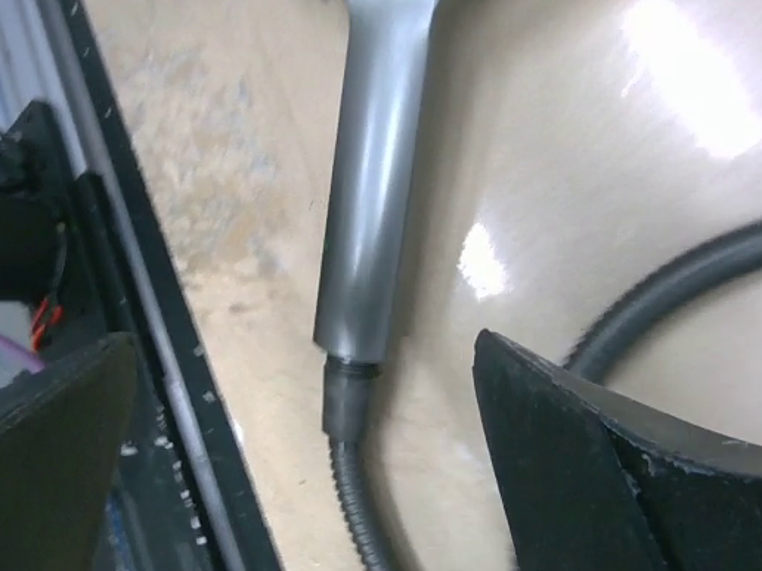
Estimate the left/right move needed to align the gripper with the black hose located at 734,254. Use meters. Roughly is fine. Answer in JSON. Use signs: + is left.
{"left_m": -0.12}
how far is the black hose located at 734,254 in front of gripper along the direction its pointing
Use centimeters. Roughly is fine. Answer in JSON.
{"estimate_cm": 2}
